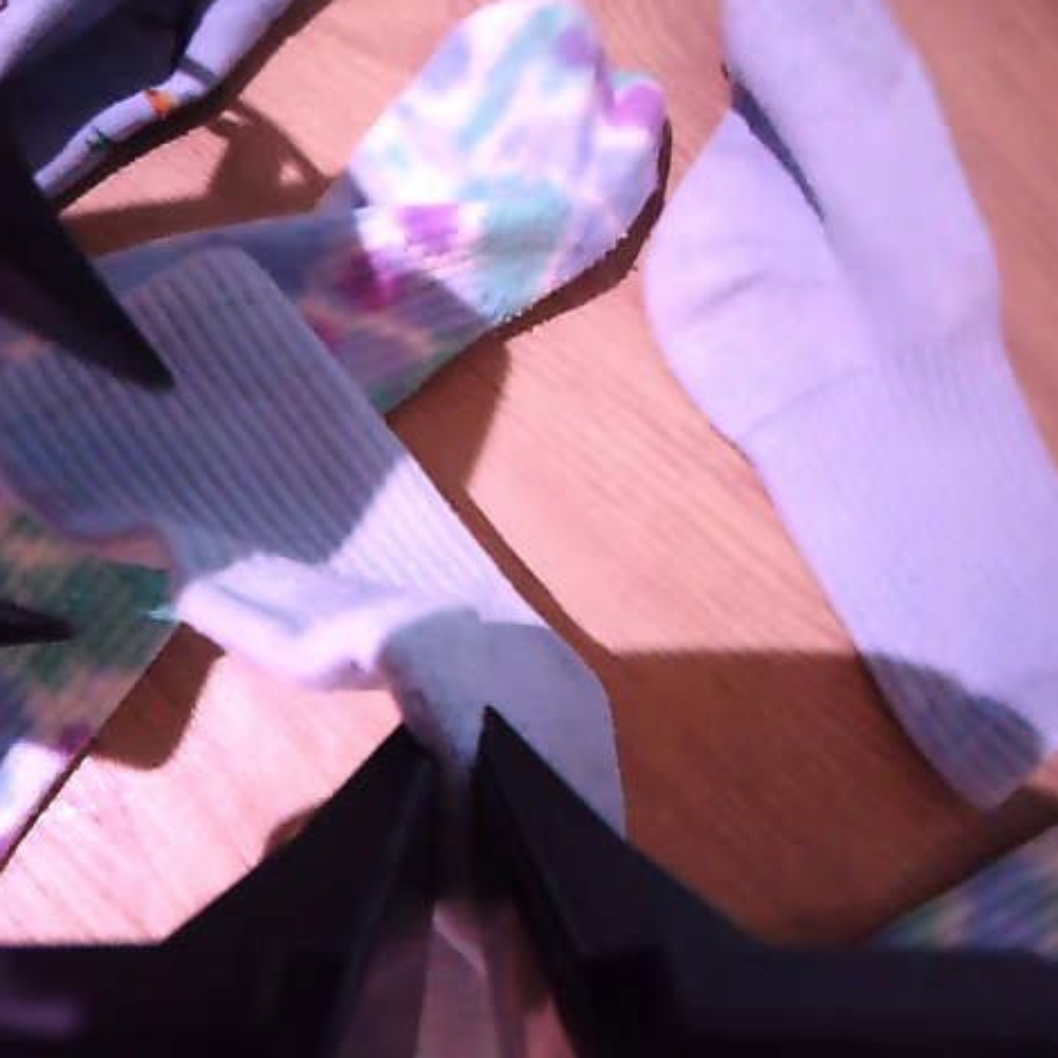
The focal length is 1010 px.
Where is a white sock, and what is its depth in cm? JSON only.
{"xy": [834, 331], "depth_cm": 24.2}
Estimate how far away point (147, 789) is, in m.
0.225
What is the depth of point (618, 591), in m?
0.240
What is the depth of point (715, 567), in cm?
24.2
